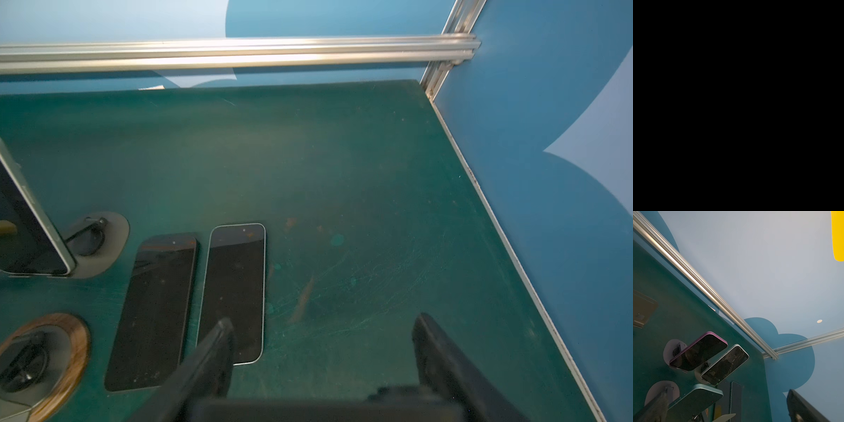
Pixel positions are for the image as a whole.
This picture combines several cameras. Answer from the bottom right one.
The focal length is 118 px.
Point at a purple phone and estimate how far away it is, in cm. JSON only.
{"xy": [700, 353], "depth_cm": 28.1}
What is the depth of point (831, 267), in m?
0.415
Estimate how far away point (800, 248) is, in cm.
37.6
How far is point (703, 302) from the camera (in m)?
0.543
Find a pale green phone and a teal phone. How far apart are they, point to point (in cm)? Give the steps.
Pale green phone: at (725, 364), depth ≈ 33.9 cm
Teal phone: at (700, 395), depth ≈ 19.9 cm
Difference across the image ≈ 4.1 cm
Depth difference = 33.9 - 19.9 = 14.0 cm
Distance = √(difference across the image² + depth difference²) = √(4.1² + 14.0²) = 14.6 cm
